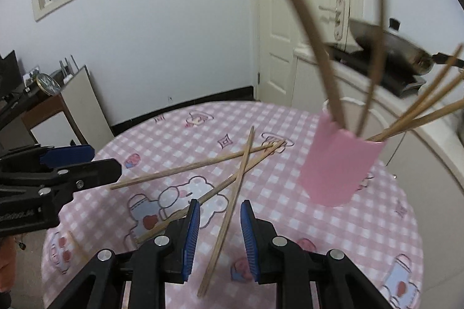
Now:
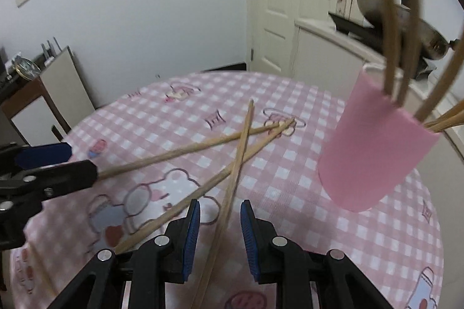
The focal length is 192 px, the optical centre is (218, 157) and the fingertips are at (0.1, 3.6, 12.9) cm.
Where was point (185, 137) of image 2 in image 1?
[203, 154]
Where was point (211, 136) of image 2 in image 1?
[222, 153]
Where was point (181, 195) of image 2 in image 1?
[201, 193]
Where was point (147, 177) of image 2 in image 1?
[175, 182]
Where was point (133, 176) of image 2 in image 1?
[164, 180]
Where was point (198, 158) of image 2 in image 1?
[213, 169]
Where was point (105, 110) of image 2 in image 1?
[136, 131]
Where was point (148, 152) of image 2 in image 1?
[175, 164]
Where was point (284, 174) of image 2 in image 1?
[274, 180]
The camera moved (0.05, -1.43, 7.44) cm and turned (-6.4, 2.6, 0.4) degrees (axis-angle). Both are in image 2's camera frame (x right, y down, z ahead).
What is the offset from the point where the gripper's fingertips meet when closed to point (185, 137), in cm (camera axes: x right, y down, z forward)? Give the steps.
Match in image 1: (203, 154)
Lens distortion: small
Without the rotation = (203, 154) rotated by (6.4, -2.6, -0.4) degrees = (194, 132)
Shift in x = 194 - 185 = 9 px, too small to triangulate
Depth ~ 20.9 cm
Right of the camera = (x - centre x) * depth / focal length = (185 - 218) * 20.9 / 192 = -3.6 cm
Down from the camera = (y - centre y) * depth / focal length = (137 - 157) * 20.9 / 192 = -2.2 cm
From the fingertips = (right, down, depth) - fingertips = (-3.6, -2.2, 20.9) - (0.1, 3.6, 12.9) = (-3.7, -5.8, 8.0) cm
Would the fingertips close on that exact spot? no
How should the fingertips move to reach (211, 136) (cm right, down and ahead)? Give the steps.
Match in image 1: (222, 153)
Lens distortion: small
Without the rotation = (222, 153) rotated by (6.4, -2.6, -0.4) degrees = (213, 131)
Shift in y = 131 - 136 = -5 px, too small to triangulate
Depth ~ 20.8 cm
Right of the camera = (x - centre x) * depth / focal length = (211 - 218) * 20.8 / 192 = -0.8 cm
Down from the camera = (y - centre y) * depth / focal length = (136 - 157) * 20.8 / 192 = -2.3 cm
From the fingertips = (right, down, depth) - fingertips = (-0.8, -2.3, 20.8) - (0.1, 3.6, 12.9) = (-0.9, -5.9, 7.9) cm
Would the fingertips close on that exact spot? no
